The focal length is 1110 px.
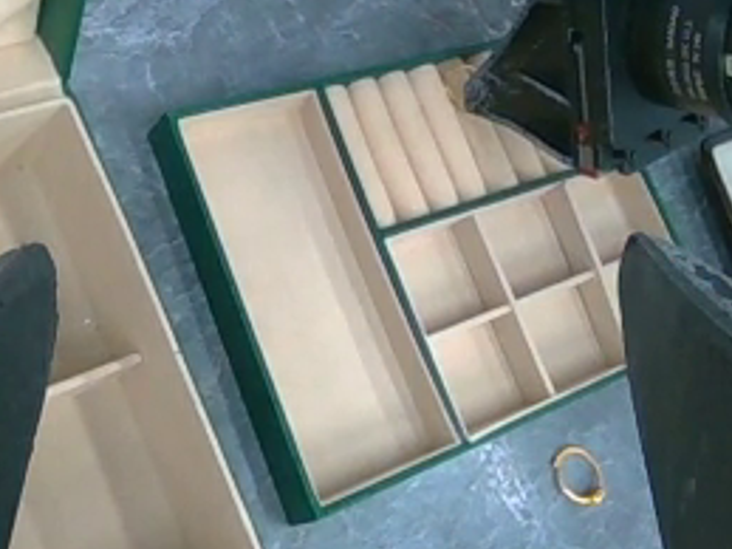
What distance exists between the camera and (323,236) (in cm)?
44.0

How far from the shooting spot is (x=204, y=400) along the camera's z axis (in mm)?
407

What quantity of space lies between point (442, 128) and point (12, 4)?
0.197 meters

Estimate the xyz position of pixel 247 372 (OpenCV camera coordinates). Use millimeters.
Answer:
(-43, 34, 406)

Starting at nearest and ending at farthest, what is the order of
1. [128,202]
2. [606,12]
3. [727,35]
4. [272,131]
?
1. [727,35]
2. [606,12]
3. [128,202]
4. [272,131]

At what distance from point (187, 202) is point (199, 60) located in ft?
0.222

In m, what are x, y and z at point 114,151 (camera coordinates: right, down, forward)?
(-0.095, -0.047, 0.415)

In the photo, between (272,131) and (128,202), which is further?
(272,131)

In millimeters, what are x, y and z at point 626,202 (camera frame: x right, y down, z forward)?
(119, -33, 508)

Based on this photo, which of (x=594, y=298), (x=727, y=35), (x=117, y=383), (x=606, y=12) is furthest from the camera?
(x=594, y=298)

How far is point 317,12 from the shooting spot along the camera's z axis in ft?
1.561

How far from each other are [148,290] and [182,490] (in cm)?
6.8

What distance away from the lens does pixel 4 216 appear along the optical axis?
0.385 m

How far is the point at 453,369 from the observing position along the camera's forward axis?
452mm

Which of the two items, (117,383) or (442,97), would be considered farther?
(442,97)

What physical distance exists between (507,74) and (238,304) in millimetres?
136

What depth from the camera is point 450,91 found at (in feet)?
1.548

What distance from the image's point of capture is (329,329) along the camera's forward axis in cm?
43.2

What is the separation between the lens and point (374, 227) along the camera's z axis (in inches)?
17.03

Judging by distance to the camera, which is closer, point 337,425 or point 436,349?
point 337,425

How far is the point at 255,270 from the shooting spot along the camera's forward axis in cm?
42.5

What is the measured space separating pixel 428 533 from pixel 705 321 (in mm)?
330
